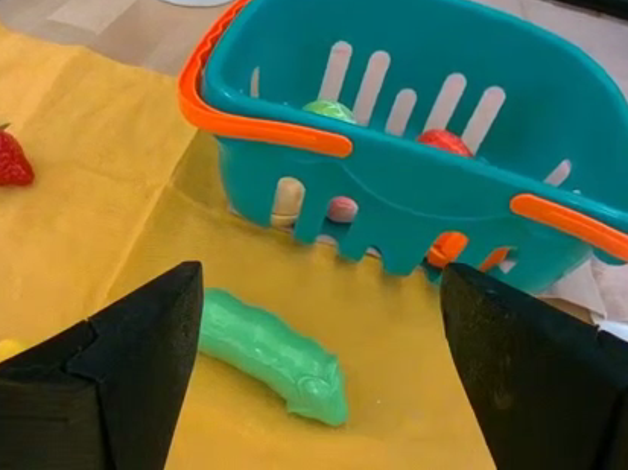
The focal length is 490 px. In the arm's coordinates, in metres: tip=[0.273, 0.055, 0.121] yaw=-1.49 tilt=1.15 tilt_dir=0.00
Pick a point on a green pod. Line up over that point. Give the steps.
Green pod: pixel (274, 356)
Where the gripper would land: (243, 469)
Offset right in the image ≈ 0.009 m
Offset up in the image ≈ 0.037 m
Image right, in the arm's axes = (cos(yaw), sin(yaw)) = (cos(-1.49), sin(-1.49)) = (0.081, -0.997)
Image up, in the arm's axes = (-sin(yaw), cos(yaw)) = (0.997, 0.081)
Move = offset right × image right + offset up × image up = 0.009 × (0.081, -0.997) + 0.037 × (0.997, 0.081) = (0.038, -0.006) m
Goal = tip + move = (0.273, 0.055) + (0.038, -0.006) = (0.311, 0.049) m
Length of the move = √(0.038² + (-0.006)²) = 0.038 m
Lined up before the move (within 0.02 m)? 0.038 ≥ 0.02, so no
